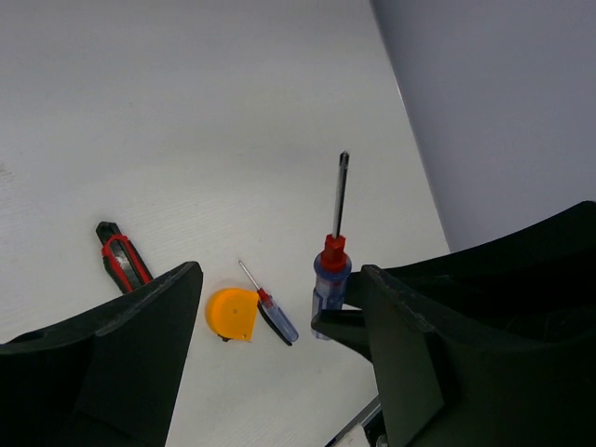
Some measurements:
Pick the nearer of pixel <103, 299> and pixel <180, 177>.
Answer: pixel <103, 299>
Give an estimate of the distance between the tape near <231, 314> and the small screwdriver near <276, 317>. Measure in mm. Roughly is fine.
Answer: 66
What's the 3D distance pixel <180, 177> to pixel <87, 264> in mm? Roughly is fine.
Answer: 132
Give me the range from the camera to the tape near <231, 314>. Measure in mm. Roughly is fine.
Answer: 405
Distance between pixel <54, 195> and pixel <437, 348> please
Measure in mm. Roughly is fine.
Answer: 369
